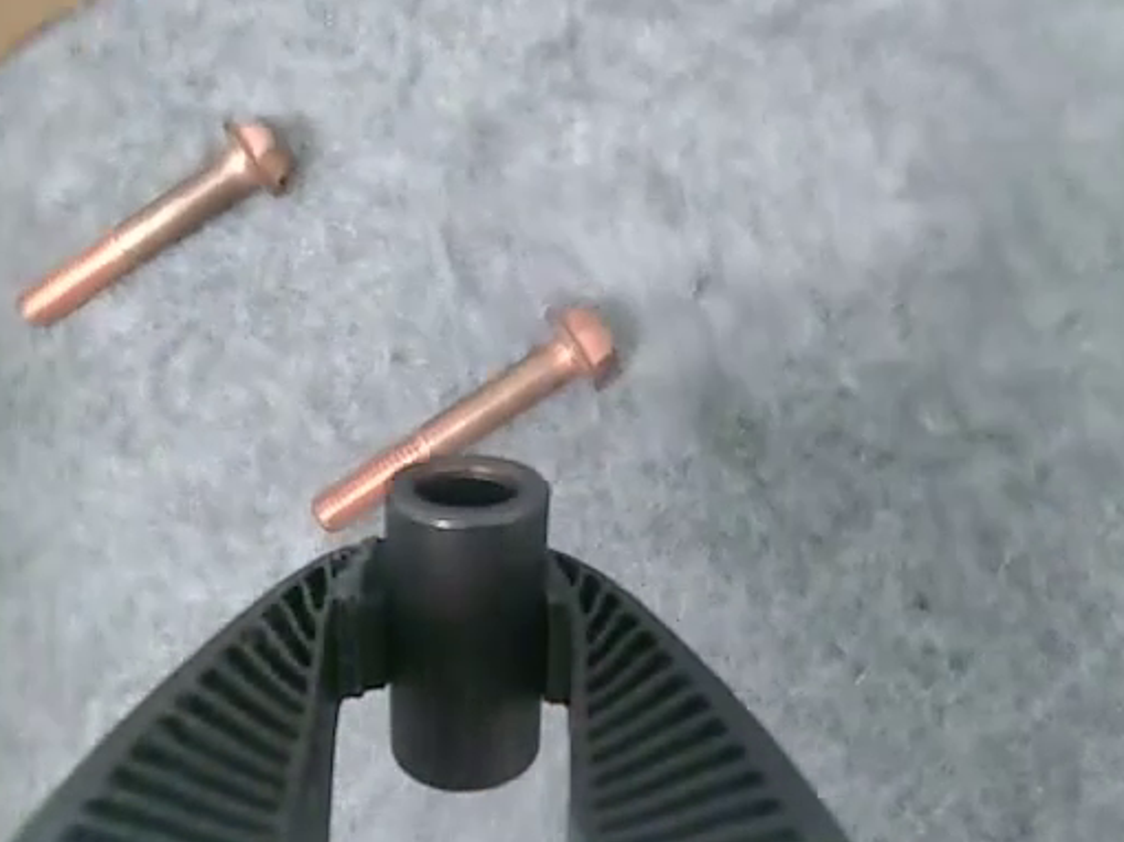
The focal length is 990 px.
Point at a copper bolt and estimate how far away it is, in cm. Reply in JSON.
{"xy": [258, 162], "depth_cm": 23.0}
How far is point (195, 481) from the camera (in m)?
0.230
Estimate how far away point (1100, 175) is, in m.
0.220
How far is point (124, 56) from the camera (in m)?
0.261
